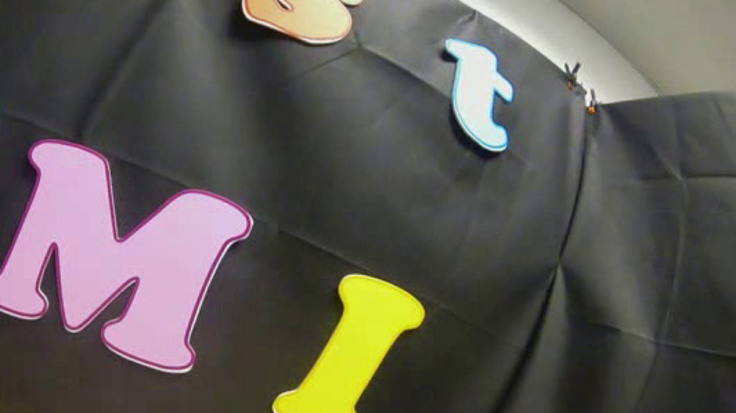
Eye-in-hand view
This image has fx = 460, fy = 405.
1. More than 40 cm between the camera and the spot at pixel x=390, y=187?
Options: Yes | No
Yes
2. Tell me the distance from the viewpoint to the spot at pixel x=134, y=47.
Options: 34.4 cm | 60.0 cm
60.0 cm
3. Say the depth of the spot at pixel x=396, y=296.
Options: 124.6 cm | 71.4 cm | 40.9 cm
71.4 cm
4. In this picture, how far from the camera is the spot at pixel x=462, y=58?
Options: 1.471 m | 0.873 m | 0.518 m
0.873 m
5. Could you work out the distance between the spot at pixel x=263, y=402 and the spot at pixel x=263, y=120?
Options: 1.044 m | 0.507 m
0.507 m
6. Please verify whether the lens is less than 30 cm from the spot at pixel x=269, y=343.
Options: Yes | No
No
